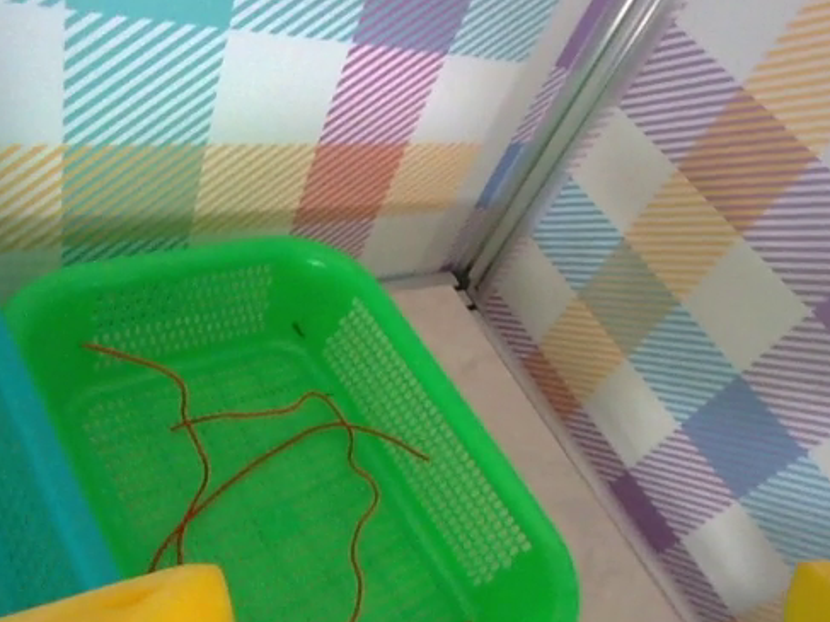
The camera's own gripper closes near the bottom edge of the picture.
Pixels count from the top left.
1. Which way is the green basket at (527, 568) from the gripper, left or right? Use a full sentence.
With respect to the fingers, the green basket at (527, 568) is located on the right.
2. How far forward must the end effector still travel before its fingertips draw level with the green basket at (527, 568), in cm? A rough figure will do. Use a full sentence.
The green basket at (527, 568) lies ahead of the gripper tips, along the gripper axis, by 29 cm.
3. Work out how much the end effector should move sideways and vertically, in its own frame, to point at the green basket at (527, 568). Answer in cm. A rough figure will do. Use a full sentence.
The gripper should go 2 cm to the right and 28 cm down.
